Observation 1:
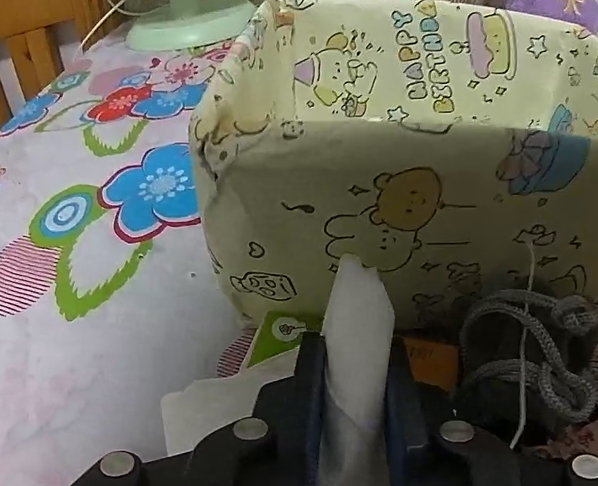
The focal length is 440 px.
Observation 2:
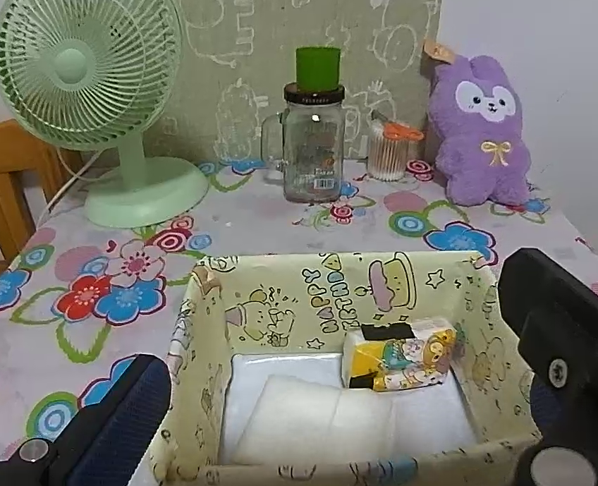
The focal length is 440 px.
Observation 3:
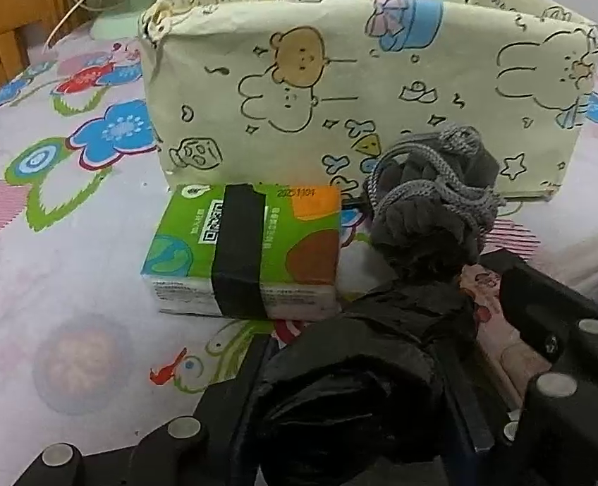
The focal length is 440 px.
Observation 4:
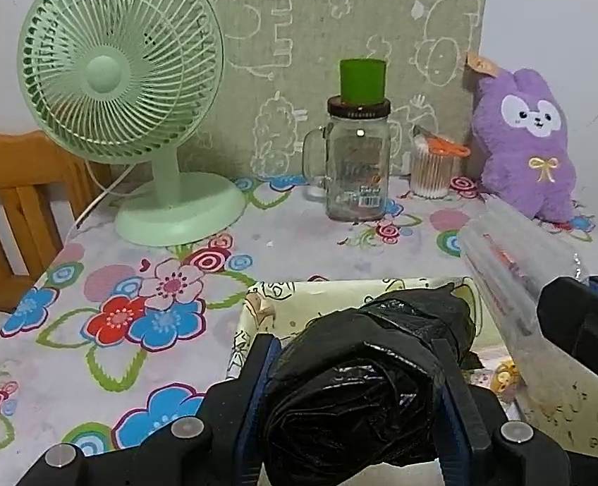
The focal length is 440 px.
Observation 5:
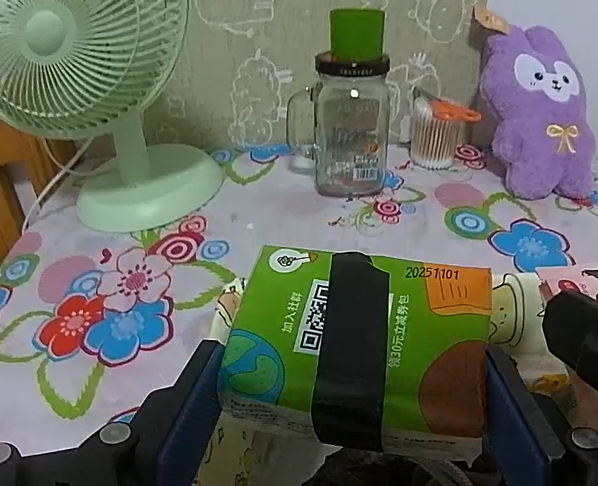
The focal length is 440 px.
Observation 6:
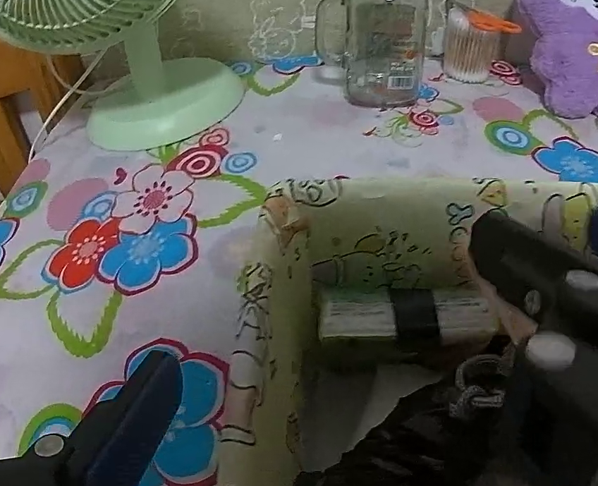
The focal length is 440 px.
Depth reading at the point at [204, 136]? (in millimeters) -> 384 mm.
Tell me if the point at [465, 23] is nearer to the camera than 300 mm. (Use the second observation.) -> No.
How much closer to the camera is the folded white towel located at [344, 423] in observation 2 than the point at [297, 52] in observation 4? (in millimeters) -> 306 mm.
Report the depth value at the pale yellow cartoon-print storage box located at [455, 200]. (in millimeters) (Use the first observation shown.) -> 117 mm.
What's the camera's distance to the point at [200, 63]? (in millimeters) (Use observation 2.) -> 577 mm.
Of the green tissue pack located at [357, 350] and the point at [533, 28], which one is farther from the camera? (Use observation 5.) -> The point at [533, 28].
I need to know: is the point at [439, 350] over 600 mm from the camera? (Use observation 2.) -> No.
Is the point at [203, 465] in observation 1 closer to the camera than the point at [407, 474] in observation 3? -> Yes.
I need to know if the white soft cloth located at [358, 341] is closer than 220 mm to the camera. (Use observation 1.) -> Yes.
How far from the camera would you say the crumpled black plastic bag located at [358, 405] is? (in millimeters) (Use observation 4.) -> 78 mm.
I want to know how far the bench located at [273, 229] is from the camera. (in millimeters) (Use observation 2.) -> 494 mm.
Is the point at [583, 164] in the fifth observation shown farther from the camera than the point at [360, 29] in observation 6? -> Yes.
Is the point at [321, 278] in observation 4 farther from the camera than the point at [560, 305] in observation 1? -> Yes.
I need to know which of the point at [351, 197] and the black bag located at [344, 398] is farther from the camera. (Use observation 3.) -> The point at [351, 197].
